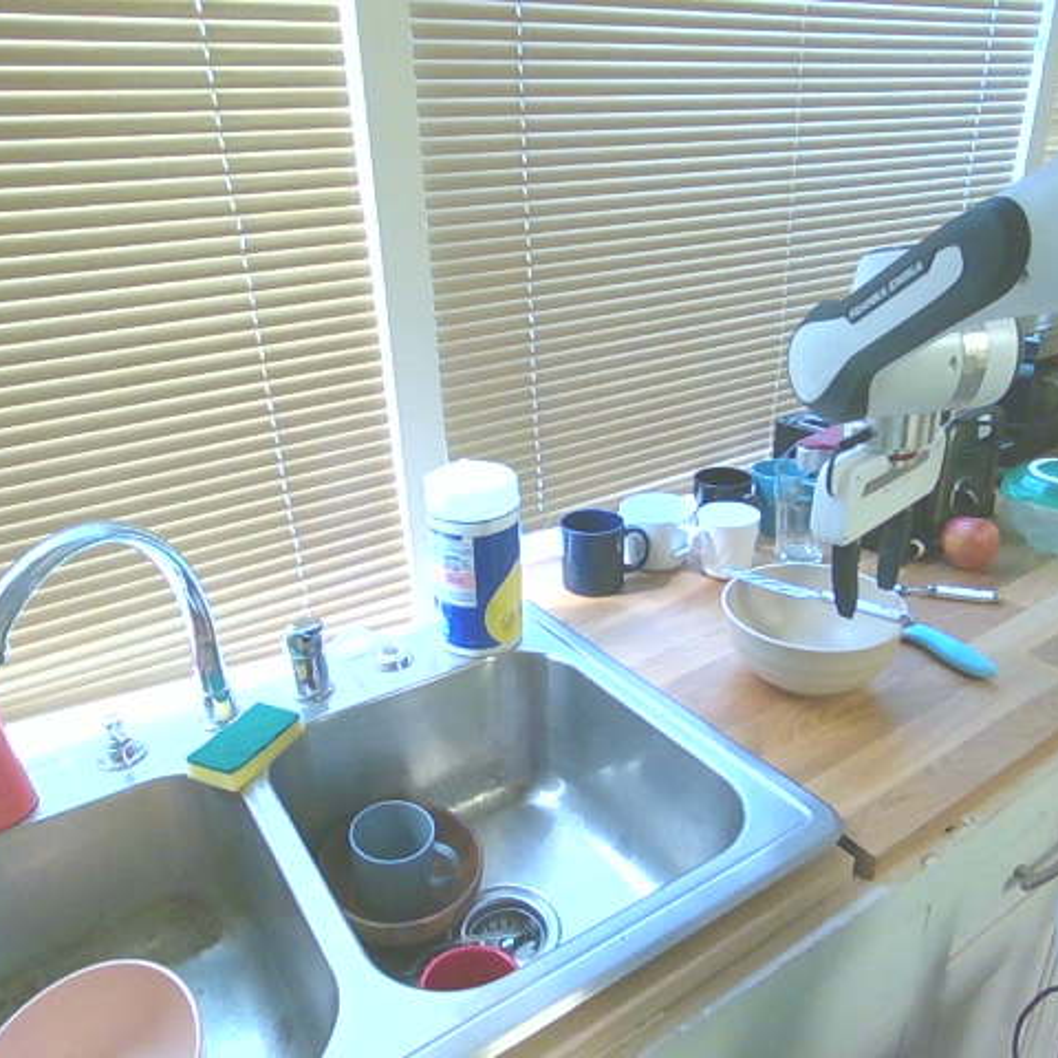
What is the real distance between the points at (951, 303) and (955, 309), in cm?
0.5
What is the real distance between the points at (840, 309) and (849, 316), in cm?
1.4
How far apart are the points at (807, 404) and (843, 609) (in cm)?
26.1
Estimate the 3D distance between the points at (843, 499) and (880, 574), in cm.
19.0
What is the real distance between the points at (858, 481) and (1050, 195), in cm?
32.5
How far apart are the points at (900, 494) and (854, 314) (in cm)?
28.0
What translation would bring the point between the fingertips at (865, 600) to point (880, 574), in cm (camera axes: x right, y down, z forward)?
2.6, -2.6, 2.3
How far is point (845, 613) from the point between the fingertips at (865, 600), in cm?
4.7
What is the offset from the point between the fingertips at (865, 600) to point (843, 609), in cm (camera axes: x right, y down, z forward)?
-3.5, 0.6, -3.3
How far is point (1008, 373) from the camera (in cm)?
68.3
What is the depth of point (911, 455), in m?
0.82
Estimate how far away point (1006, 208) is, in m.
0.52
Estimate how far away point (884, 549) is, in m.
0.92
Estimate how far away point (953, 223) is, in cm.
54.6
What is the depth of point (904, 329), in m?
0.59
